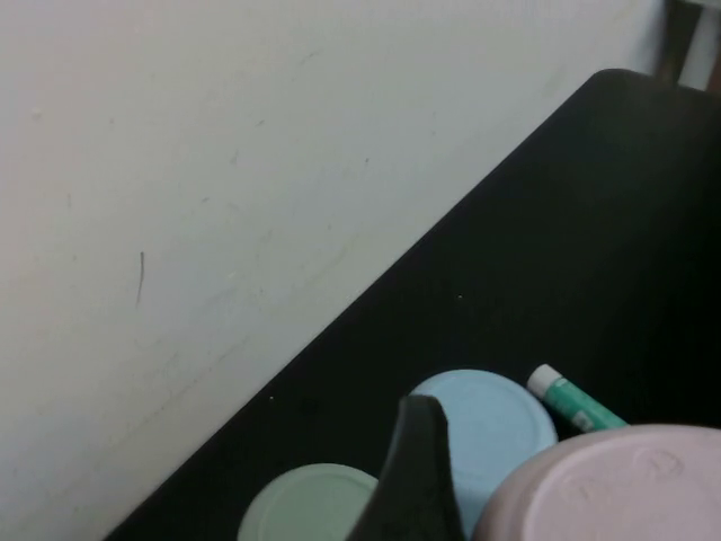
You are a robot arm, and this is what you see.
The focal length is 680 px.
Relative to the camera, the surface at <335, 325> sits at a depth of 47.6 cm.
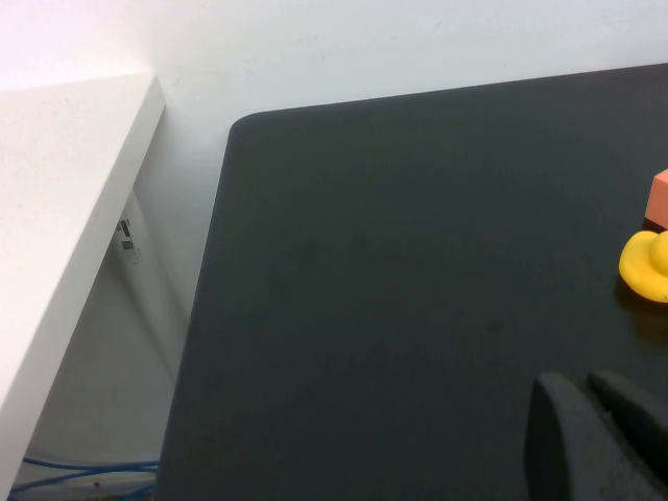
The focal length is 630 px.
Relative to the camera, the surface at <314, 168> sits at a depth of 60.0 cm.
